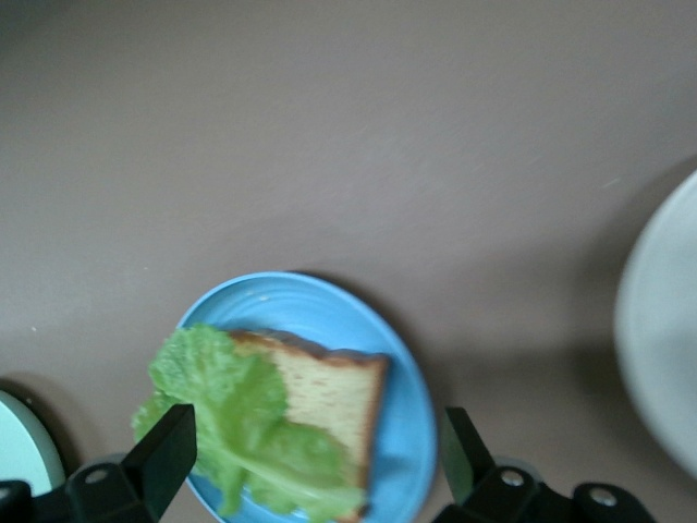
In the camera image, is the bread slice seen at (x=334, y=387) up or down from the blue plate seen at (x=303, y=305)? Down.
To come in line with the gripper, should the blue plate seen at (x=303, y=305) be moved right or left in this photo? Right.
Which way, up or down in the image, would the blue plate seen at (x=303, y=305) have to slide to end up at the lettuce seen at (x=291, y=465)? Down.
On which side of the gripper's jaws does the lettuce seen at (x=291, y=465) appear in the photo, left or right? Left.
